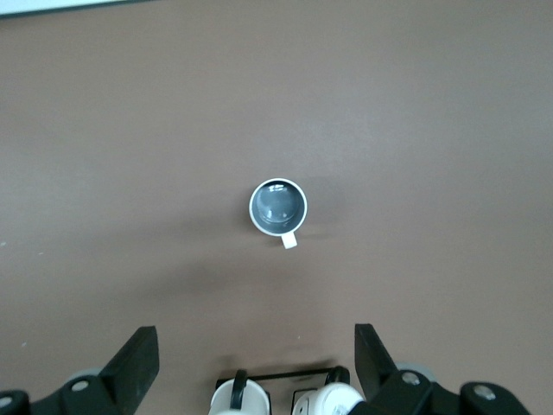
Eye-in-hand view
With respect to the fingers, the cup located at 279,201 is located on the right.
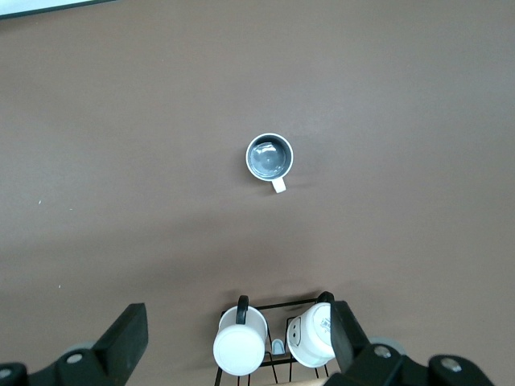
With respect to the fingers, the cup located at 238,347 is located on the left.
